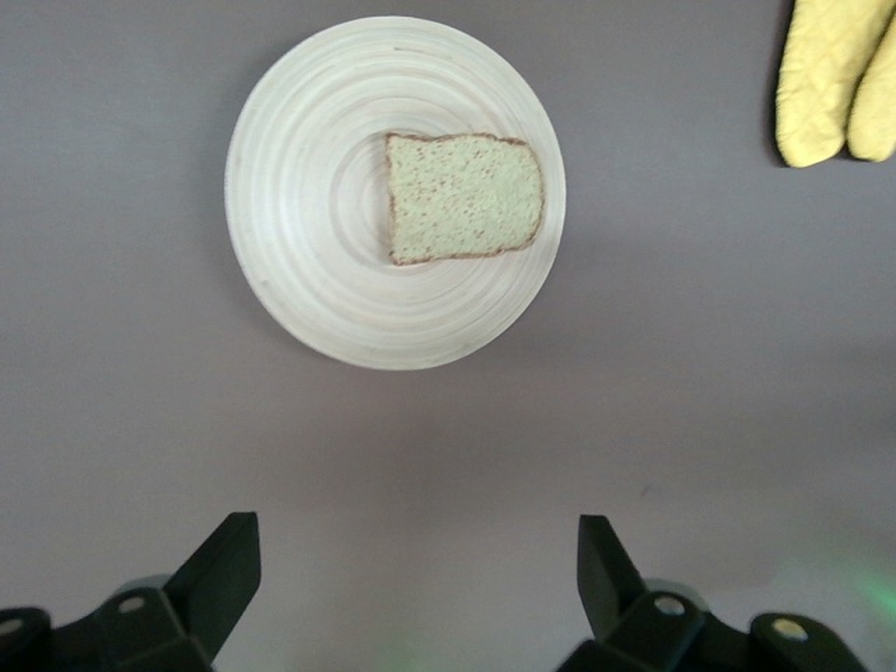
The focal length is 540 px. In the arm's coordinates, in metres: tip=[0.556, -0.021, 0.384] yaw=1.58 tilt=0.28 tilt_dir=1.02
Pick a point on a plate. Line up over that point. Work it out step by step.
Plate: at (315, 210)
Spot straight below the gripper: (348, 320)
Offset right in the image ~ -0.024 m
Offset up in the image ~ 0.101 m
Image right, in the arm's axes = (cos(yaw), sin(yaw)) = (cos(1.58), sin(1.58)) = (-0.009, 1.000)
Image up, in the arm's axes = (-sin(yaw), cos(yaw)) = (-1.000, -0.009)
Move = offset right * image right + offset up * image up = -0.024 * (-0.009, 1.000) + 0.101 * (-1.000, -0.009) = (-0.101, -0.025) m
Target = tip + move = (0.556, -0.021) + (-0.101, -0.025) = (0.455, -0.046) m
Distance to move = sqrt((-0.101)**2 + (-0.025)**2) = 0.104 m
Already lined up (within 0.02 m)? 0.104 >= 0.02, so no
